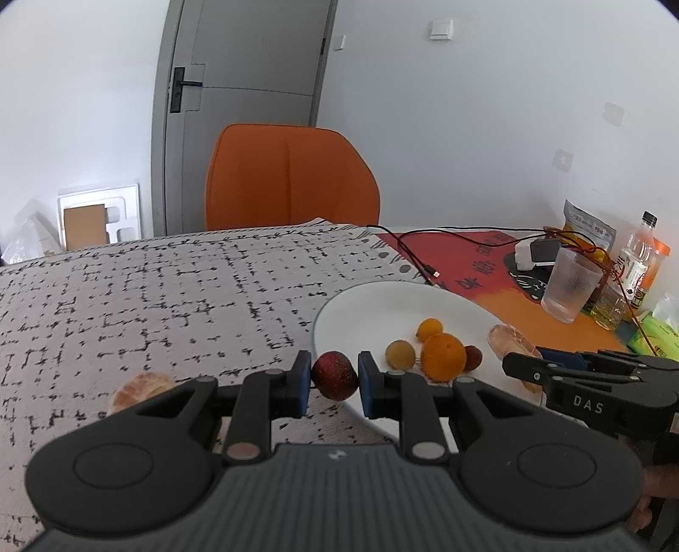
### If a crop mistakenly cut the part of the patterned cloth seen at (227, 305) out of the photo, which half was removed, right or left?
Left.

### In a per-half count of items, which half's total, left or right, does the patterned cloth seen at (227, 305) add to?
Left.

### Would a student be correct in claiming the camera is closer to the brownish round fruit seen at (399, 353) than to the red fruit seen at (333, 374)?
No.

